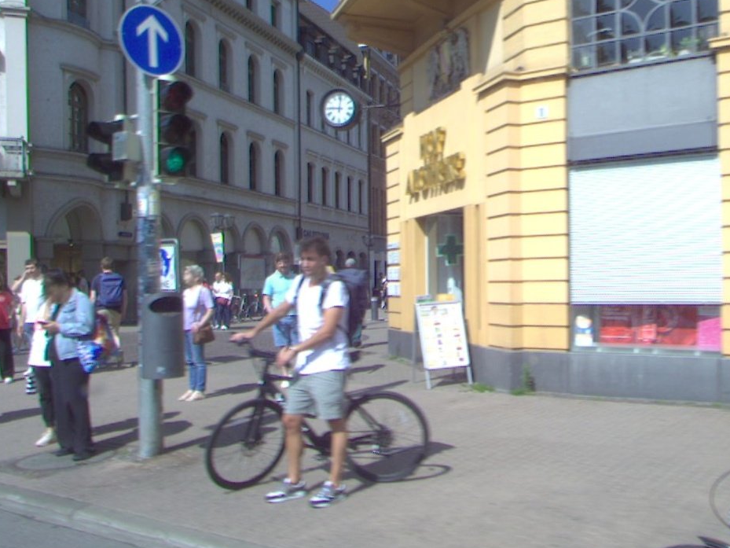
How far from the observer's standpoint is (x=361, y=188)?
5095cm

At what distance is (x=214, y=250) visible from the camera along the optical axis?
33.5 meters

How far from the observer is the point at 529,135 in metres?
9.45

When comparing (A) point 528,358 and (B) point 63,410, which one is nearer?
(B) point 63,410

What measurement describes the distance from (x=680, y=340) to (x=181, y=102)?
231 inches

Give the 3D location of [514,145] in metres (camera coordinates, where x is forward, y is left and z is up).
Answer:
(9.49, -1.88, 1.54)

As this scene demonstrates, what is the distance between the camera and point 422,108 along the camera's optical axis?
13.1 metres

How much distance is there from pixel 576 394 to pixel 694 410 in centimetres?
160

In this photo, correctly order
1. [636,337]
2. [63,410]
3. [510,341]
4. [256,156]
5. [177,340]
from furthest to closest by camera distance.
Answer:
[256,156] > [510,341] > [636,337] > [63,410] > [177,340]

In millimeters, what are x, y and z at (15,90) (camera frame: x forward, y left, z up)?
(24635, 10149, 5200)

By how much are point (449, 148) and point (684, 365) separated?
4.79 meters

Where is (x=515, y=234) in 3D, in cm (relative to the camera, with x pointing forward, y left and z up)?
(950, -188, 47)

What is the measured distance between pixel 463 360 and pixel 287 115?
3148 cm

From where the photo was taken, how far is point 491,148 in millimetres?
9915

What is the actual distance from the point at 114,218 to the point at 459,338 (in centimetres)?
2024

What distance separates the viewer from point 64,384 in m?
7.35

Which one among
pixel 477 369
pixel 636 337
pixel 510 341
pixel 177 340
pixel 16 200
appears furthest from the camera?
pixel 16 200

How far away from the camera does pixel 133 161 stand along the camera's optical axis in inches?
281

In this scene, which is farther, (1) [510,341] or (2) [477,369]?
(2) [477,369]

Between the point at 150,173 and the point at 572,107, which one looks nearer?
the point at 150,173

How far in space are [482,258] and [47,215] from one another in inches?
744

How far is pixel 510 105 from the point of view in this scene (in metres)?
9.48

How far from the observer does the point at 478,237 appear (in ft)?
34.6
